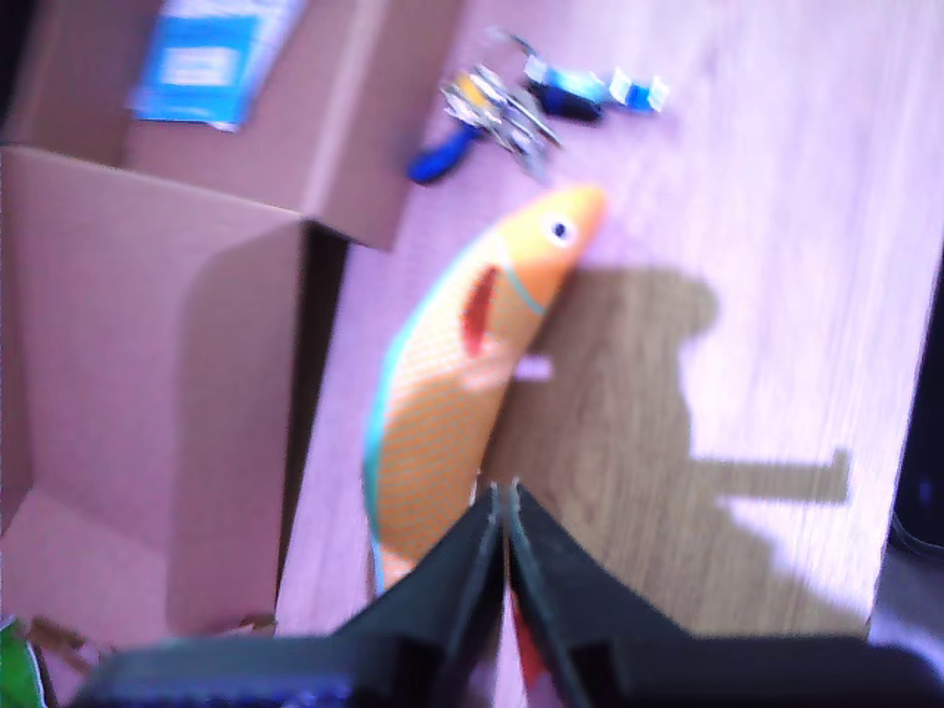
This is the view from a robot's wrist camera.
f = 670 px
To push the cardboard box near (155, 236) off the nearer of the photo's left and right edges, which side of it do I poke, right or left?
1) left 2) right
2)
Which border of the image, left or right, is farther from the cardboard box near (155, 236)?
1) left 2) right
2)
